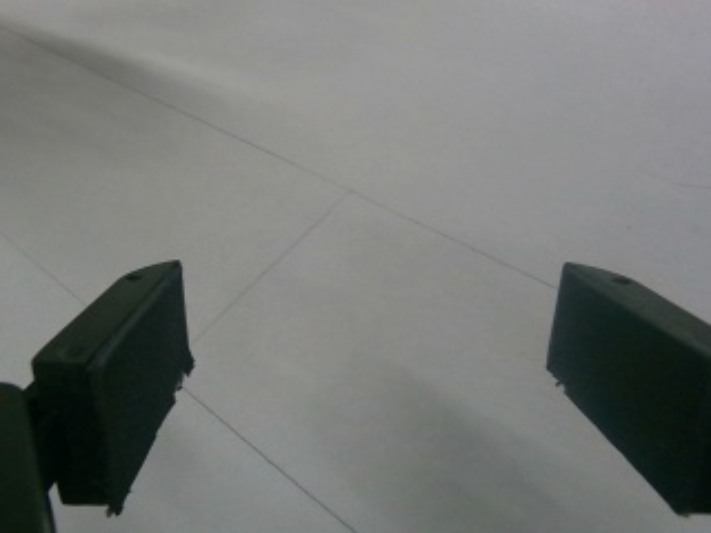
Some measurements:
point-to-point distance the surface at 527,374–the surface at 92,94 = 0.232 m
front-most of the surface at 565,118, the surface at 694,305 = the surface at 694,305
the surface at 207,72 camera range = 0.241 m
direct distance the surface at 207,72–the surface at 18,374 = 0.170 m
